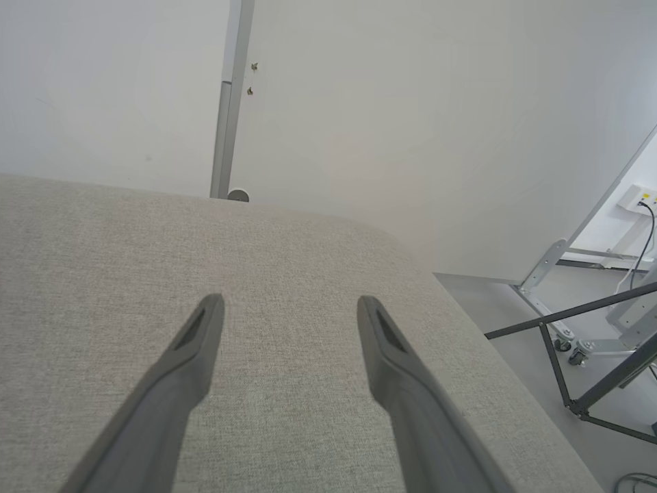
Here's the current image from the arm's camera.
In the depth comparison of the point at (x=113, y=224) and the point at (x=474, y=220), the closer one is the point at (x=113, y=224).
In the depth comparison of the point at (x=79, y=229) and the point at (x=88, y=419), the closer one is the point at (x=88, y=419).
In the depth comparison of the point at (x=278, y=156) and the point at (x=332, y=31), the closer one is the point at (x=332, y=31).
